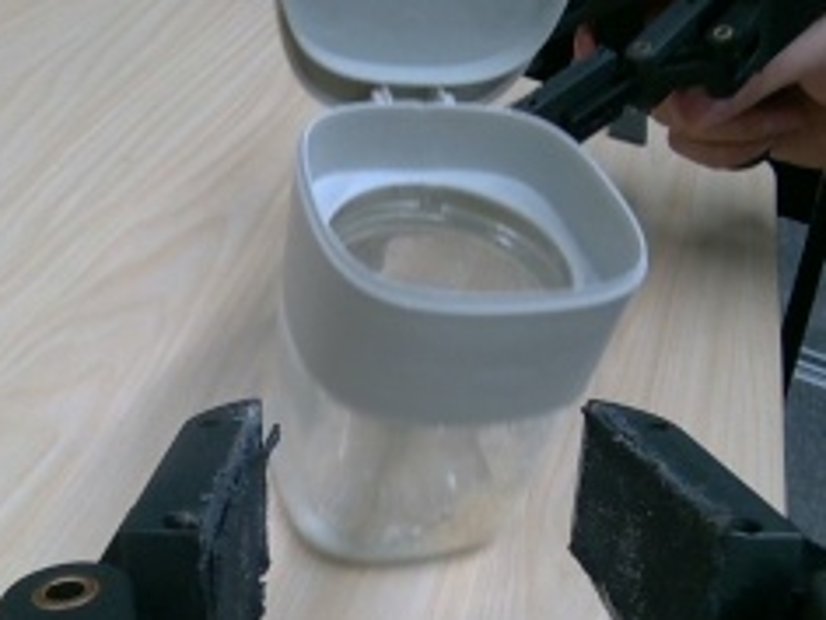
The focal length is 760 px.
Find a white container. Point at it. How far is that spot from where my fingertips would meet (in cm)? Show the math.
Where the fingertips would meet: at (422, 464), depth: about 11.4 cm
White container: at (467, 246), depth: about 20.4 cm
Forward = object depth - fingertip depth = 20.4 - 11.4 = 9.0 cm
Right of the fingertips: about 2.0 cm
Down from the fingertips: about -5.2 cm
Straight-line distance = sqrt(forward^2 + right^2 + down^2) = sqrt(9.0^2 + 2.0^2 + (-5.2)^2) = 10.6 cm
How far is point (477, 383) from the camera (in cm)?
15.7
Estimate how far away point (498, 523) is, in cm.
22.7
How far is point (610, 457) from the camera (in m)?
0.099
